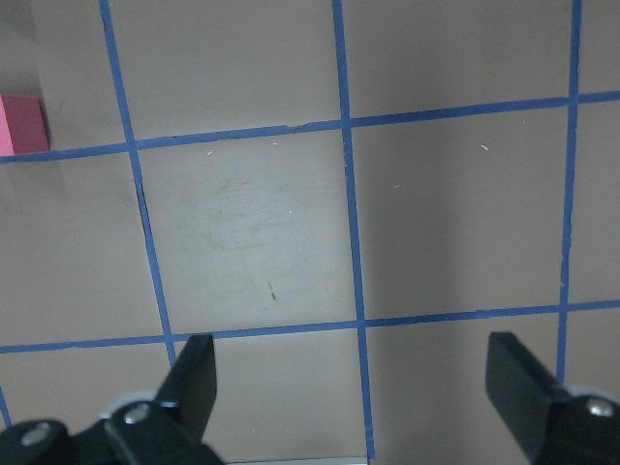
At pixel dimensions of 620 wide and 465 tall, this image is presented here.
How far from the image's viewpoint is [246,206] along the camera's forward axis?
51.4 cm

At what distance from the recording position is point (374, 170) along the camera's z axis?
19.65 inches

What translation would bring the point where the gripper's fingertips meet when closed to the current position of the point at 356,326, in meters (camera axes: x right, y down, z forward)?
(0.035, 0.077, 0.388)

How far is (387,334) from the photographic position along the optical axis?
54.8 cm

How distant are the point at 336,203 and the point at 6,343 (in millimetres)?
452

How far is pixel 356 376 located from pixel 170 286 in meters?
0.25

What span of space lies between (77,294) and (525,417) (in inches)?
21.77

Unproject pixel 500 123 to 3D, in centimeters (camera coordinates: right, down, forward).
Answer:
(19.4, -11.5, 48.2)

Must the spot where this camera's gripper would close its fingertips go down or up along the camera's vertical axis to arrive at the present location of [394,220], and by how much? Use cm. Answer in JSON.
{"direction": "up", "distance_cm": 5.1}

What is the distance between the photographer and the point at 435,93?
1.564 feet

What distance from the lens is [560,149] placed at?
487 mm

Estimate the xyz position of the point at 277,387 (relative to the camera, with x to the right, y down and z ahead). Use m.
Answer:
(-0.051, 0.196, 0.571)

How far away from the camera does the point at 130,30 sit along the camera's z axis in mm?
471

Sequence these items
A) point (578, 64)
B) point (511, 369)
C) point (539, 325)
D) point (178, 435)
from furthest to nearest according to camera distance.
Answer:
point (539, 325) → point (578, 64) → point (511, 369) → point (178, 435)

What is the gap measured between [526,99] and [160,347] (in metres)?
0.51

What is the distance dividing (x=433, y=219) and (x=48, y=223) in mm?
444

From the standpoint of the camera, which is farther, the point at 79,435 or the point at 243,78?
the point at 243,78

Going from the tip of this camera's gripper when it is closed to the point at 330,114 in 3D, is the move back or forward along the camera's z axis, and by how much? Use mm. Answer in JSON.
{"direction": "forward", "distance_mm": 326}

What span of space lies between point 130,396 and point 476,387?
438 mm

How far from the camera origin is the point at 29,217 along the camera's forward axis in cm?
52.5

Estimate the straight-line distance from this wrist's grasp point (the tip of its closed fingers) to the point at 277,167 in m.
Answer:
0.36

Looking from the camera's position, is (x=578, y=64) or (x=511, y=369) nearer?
(x=511, y=369)

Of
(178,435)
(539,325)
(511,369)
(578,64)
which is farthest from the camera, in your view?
(539,325)

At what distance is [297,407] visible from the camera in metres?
0.58

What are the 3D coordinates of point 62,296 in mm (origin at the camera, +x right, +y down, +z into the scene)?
(-310, 80, 549)

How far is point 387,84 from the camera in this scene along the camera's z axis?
476mm
